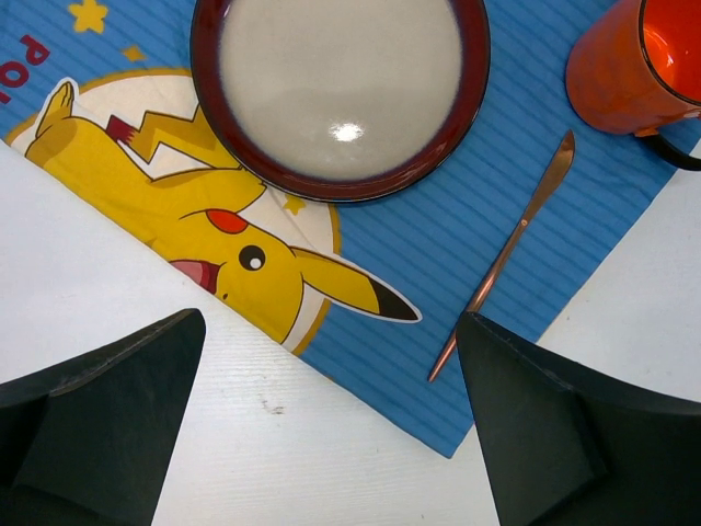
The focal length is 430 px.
Along the approach direction, how far is the cup located at <630, 71> past the fingertips? (in centimeters) Leave out the unit.
Answer:
16.2
Report the distance the plate located at <340, 88> lies ahead of the fingertips along the gripper's heading. (in centimeters) Leave out the unit.
Answer:
20.9
To center the gripper on the cup located at <630, 71>, go left or right?
Answer:
right
How much reach is still needed along the approach axis to get level with the knife located at <509, 248>? (in centimeters) Leave out the unit.
Answer:
13.2
